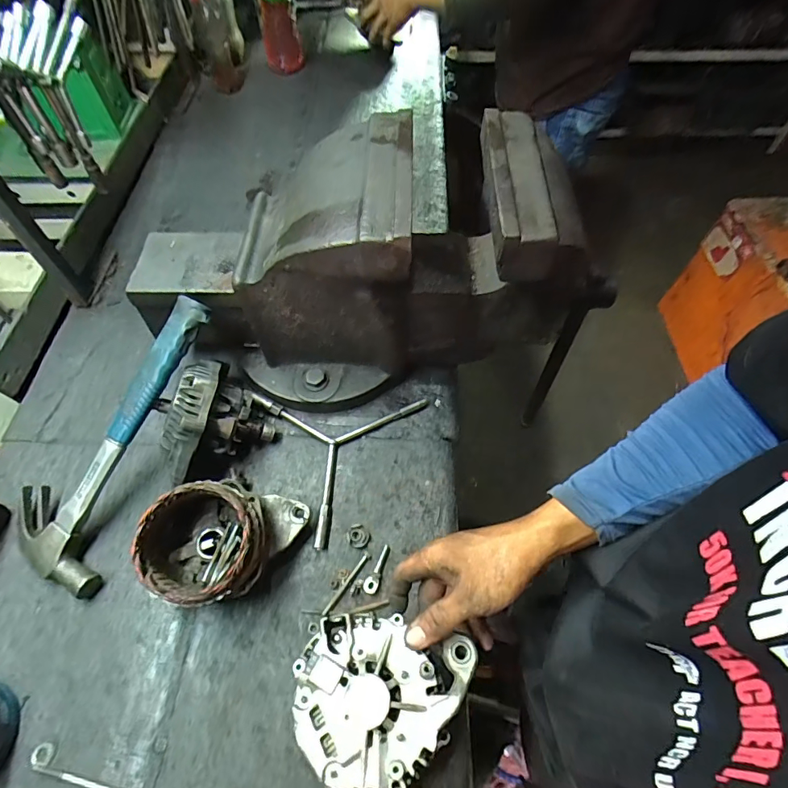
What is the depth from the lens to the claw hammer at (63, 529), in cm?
50.3
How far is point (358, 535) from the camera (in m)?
0.517
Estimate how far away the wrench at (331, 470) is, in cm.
58.1
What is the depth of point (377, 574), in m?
0.499
